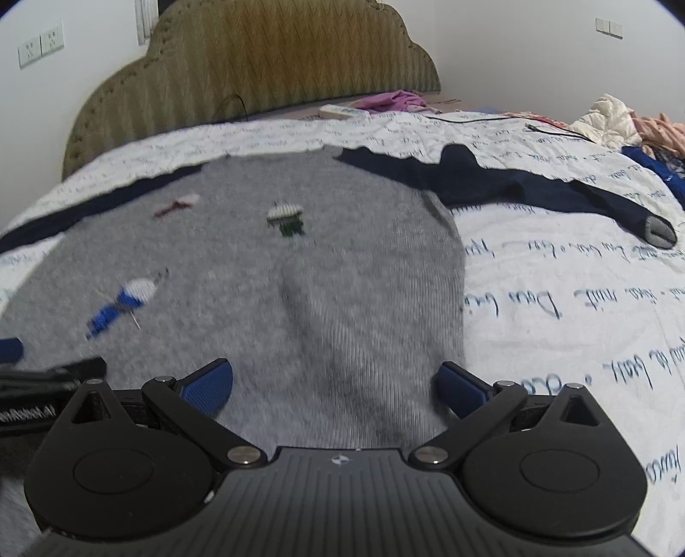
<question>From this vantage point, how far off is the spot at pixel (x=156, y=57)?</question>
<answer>Roughly 715 mm from the viewpoint.</answer>
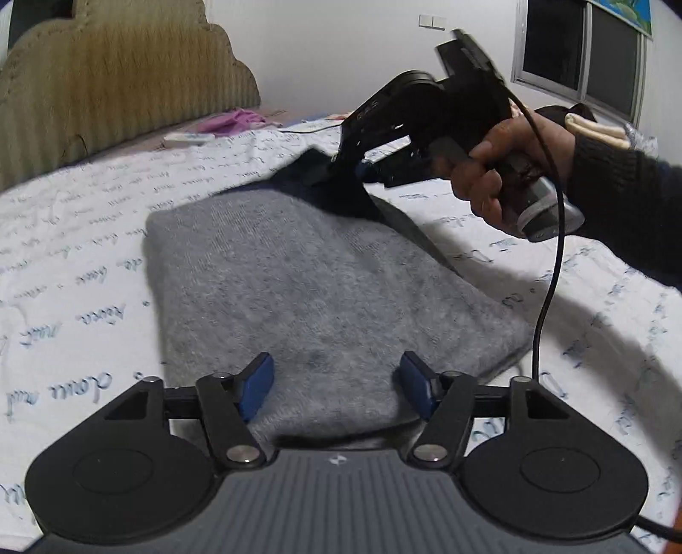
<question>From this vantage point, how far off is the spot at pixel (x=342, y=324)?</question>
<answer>Roughly 168 mm from the viewpoint.</answer>
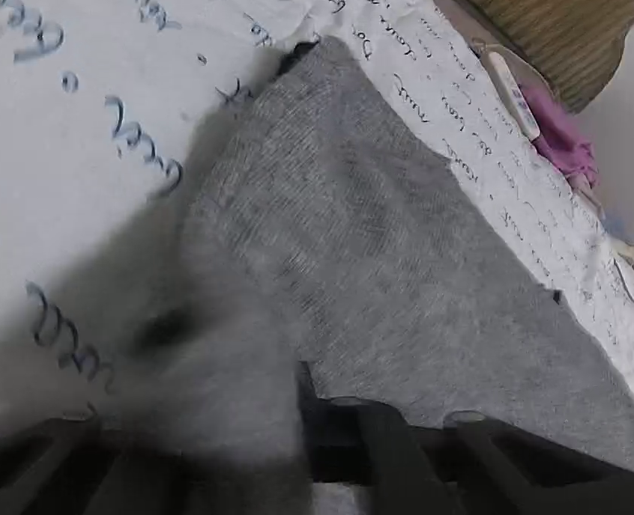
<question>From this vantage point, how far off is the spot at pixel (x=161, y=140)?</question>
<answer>Roughly 180 mm from the viewpoint.</answer>
